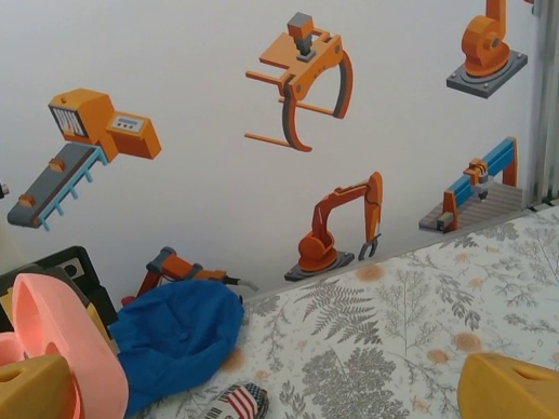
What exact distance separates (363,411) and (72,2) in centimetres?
56.9

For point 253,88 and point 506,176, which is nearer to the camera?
point 253,88

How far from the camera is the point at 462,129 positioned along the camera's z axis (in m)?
0.677

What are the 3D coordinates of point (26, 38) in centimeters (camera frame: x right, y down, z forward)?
(-30.5, -20.7, 50.4)

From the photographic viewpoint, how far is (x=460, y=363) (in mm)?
467

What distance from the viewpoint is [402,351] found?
0.498 m

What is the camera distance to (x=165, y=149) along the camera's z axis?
0.595 meters

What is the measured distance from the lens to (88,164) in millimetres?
581

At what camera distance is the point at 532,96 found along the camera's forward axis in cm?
67.6

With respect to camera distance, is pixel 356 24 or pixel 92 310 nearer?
pixel 92 310

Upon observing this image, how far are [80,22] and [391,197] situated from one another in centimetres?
51.1

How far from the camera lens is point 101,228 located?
623 millimetres

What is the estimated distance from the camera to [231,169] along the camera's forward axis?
62.7 cm

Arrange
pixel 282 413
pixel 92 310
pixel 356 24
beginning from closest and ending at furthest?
pixel 92 310 → pixel 282 413 → pixel 356 24

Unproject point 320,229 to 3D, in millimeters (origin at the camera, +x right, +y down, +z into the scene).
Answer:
(67, 33, 704)

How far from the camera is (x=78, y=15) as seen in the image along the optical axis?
0.506 meters

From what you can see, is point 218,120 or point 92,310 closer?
point 92,310

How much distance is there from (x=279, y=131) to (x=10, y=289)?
48.8 centimetres

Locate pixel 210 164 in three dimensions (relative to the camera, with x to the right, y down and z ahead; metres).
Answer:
(-0.101, -0.065, 0.618)

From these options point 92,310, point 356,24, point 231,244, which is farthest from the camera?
point 231,244

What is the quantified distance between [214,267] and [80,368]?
0.606 metres

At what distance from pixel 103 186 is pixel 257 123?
237 mm

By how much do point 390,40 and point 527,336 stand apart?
0.411 meters
